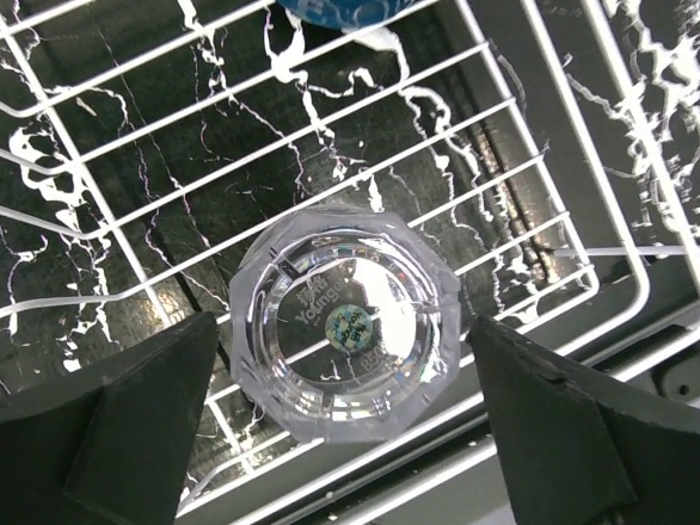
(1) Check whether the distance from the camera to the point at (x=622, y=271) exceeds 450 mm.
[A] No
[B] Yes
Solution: A
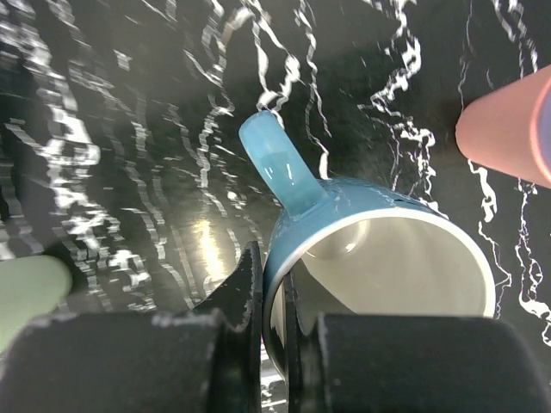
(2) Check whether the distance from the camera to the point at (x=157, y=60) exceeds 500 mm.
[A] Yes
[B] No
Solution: B
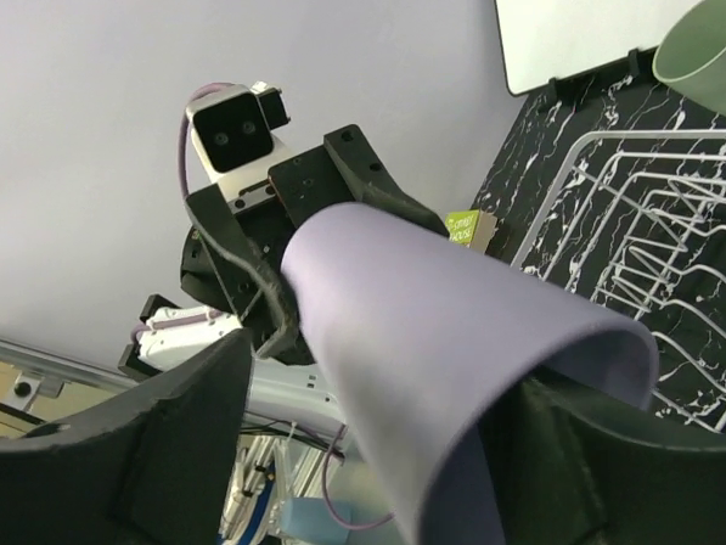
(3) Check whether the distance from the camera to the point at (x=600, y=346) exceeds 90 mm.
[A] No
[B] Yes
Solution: B
